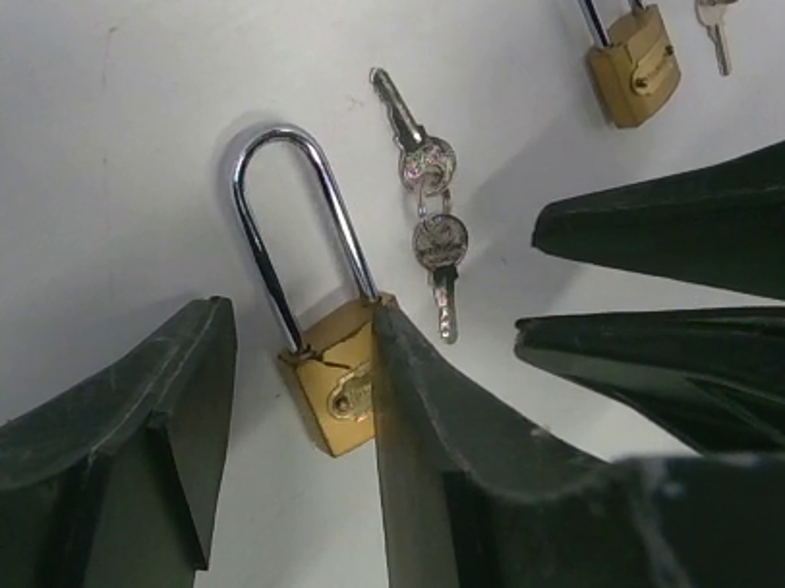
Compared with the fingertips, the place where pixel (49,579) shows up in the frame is lower.
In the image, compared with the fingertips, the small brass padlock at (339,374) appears lower.
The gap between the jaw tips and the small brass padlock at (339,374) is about 1 inch.
